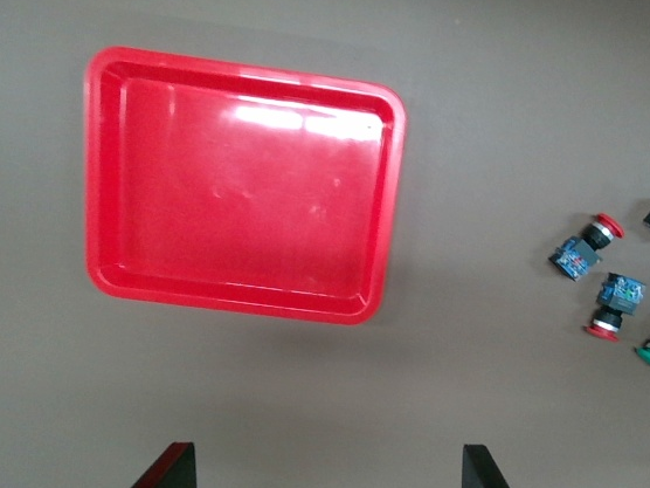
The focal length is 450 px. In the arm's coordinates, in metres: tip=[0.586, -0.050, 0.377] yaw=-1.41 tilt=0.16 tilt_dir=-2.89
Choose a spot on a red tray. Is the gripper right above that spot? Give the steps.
Red tray: at (242, 180)
Spot straight below the gripper: (344, 255)
Error right in the picture ≈ -0.114 m
Error up in the picture ≈ 0.088 m
Picture right, in the arm's axes = (cos(yaw), sin(yaw)) = (cos(-1.41), sin(-1.41)) = (0.160, -0.987)
Picture up, in the arm's axes = (-sin(yaw), cos(yaw)) = (0.987, 0.160)
Move = error right × picture right + error up × picture up = -0.114 × (0.160, -0.987) + 0.088 × (0.987, 0.160) = (0.069, 0.127) m
Goal = tip + move = (0.586, -0.050) + (0.069, 0.127) = (0.655, 0.077) m
Distance to move = √(0.069² + 0.127²) = 0.145 m
Lined up (within 0.02 m)? 0.145 ≥ 0.02, so no
